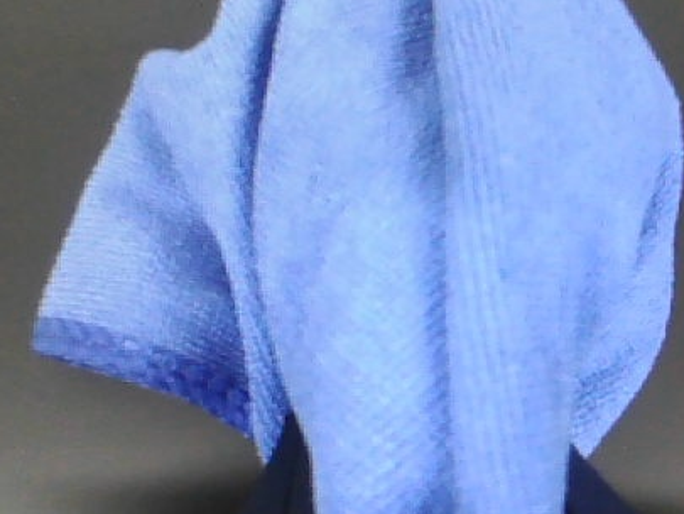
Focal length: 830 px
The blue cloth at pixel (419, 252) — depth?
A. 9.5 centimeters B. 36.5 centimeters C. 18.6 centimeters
A.
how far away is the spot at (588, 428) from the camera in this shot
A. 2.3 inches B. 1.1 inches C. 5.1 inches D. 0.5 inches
C.
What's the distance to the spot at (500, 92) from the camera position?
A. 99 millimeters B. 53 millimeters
A.
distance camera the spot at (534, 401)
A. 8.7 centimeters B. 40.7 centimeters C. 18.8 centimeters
A.
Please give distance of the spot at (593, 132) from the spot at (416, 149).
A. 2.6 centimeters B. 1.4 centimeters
A.
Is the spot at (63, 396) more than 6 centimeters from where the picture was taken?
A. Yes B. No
A.
